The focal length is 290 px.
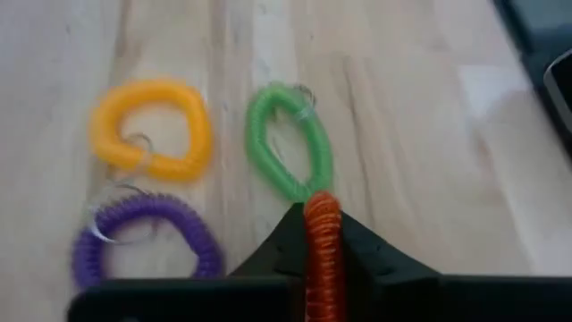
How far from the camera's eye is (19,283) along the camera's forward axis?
10.5 cm

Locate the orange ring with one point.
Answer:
[323, 255]

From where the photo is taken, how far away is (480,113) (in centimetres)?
15.7

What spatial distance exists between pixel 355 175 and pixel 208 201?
0.067 meters

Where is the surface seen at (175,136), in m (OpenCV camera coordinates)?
(-0.052, -0.013, 0.133)

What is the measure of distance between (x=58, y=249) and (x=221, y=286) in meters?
0.113

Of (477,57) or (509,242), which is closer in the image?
(509,242)

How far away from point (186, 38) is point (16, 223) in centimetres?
11.4

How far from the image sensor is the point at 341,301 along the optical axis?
0.263ft

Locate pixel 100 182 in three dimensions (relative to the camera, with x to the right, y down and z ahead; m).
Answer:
(-0.080, 0.008, 0.122)

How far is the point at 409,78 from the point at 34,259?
0.629 ft

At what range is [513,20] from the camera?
0.188 metres

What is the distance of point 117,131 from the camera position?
0.129 meters

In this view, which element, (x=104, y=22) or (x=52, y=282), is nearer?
(x=52, y=282)

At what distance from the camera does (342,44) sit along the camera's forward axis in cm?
16.6

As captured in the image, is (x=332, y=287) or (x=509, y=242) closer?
(x=332, y=287)

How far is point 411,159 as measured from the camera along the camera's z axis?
14.1 cm

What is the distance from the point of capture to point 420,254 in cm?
12.4
